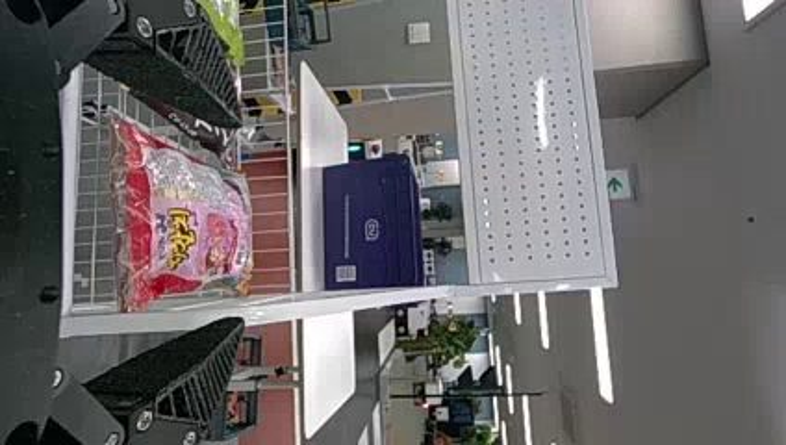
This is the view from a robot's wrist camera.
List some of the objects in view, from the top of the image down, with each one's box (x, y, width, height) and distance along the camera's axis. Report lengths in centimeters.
white perforated metal panel: [449, 0, 166, 291]; 54.0 cm
white table: [298, 63, 58, 375]; 140.2 cm
pink snack bag: [111, 121, 141, 191]; 39.6 cm
dark blue box: [323, 156, 102, 133]; 139.0 cm
green exit sign: [606, 169, 28, 31]; 302.4 cm

